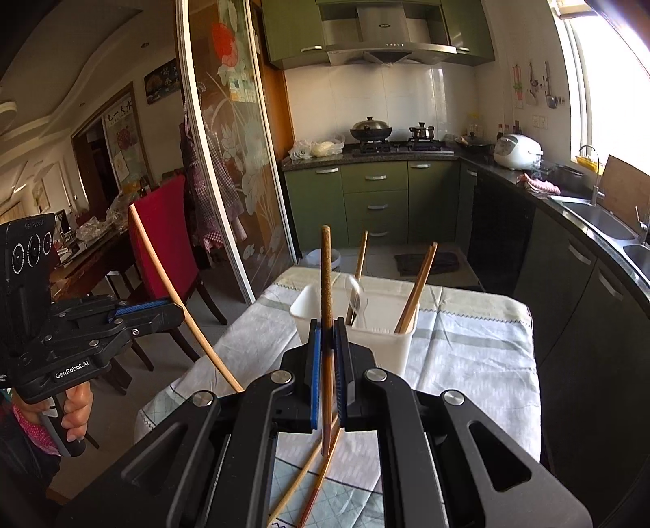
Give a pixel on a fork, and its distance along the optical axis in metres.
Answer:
(357, 301), 0.291 metres

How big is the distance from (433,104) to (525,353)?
7.059ft

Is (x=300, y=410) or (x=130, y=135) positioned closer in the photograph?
(x=300, y=410)

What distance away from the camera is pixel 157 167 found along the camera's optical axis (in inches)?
87.50

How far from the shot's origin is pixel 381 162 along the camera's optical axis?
155.0cm

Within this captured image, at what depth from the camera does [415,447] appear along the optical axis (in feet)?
0.158

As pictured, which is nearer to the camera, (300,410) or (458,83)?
(300,410)

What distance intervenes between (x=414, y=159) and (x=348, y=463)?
1.699 metres

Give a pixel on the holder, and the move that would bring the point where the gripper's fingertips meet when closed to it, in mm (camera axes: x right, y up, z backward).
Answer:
[381,345], offset (60, -44, -120)

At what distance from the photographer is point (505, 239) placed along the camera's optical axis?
3.337 ft

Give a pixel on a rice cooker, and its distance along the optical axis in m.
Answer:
(518, 149), 0.961 m

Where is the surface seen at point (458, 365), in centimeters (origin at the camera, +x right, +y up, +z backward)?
(21.9, -15.8, -34.1)

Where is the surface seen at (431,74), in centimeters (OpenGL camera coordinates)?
(92.8, 166.3, -151.1)

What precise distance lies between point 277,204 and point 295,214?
0.230 meters

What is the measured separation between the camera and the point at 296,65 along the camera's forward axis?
1533 mm

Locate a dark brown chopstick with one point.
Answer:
[325,277]

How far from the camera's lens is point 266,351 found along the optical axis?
43.5 centimetres

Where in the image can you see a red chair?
(163, 230)

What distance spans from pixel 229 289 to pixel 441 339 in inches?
68.60

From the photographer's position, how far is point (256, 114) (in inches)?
50.13

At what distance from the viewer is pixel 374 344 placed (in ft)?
0.830
